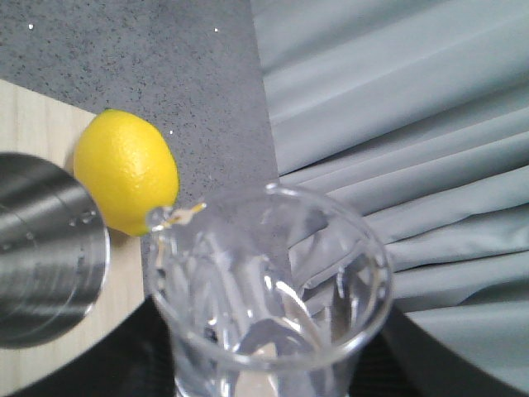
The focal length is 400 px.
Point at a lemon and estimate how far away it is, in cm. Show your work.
Pixel: (124, 161)
Endpoints: (94, 119), (152, 207)
Apparent span = √((152 − 94)² + (207 − 119)²) = 105 px
Real span ≈ 7.2 cm
Distance = focal length × real span / apparent span = 400 × 7.2 / 105 = 27.4 cm
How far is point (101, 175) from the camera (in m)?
0.258
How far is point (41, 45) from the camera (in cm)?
31.8
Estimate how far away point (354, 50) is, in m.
0.672
